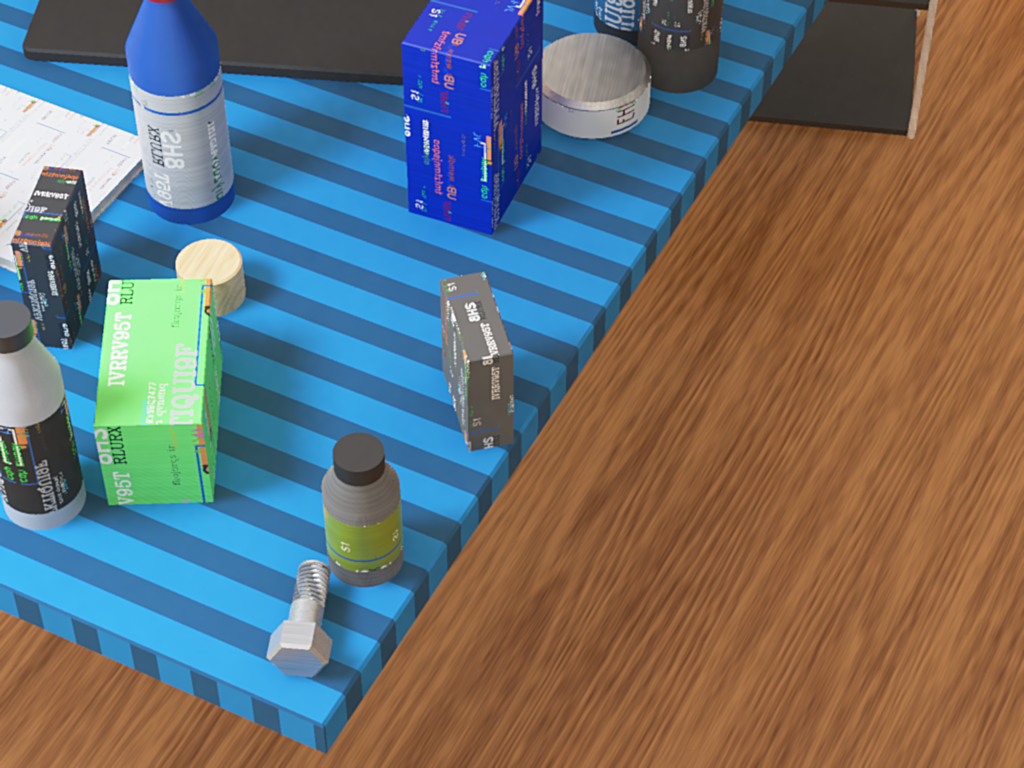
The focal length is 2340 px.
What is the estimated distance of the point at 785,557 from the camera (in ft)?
8.304

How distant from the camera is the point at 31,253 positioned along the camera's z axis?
1467 mm

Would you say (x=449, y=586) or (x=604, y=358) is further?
(x=604, y=358)

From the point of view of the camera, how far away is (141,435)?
1.393 m

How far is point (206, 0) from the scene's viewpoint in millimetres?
1757

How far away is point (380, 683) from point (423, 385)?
964 millimetres

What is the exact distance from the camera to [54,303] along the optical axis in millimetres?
1498

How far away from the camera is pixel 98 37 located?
1.727 meters

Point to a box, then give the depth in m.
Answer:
(159,392), 1.403 m

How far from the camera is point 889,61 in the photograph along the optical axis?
10.106 feet

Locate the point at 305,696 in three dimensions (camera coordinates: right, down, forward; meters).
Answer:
(-0.119, 0.180, 1.345)

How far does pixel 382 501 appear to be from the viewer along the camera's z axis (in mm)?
1350

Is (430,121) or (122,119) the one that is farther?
(122,119)

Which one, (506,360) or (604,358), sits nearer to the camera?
(506,360)

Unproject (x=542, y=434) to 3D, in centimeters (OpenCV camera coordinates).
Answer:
(3.5, 5.7, 265.0)

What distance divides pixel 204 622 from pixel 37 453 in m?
0.140

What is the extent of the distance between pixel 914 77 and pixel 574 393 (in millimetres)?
725

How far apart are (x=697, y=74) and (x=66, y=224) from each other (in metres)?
0.483
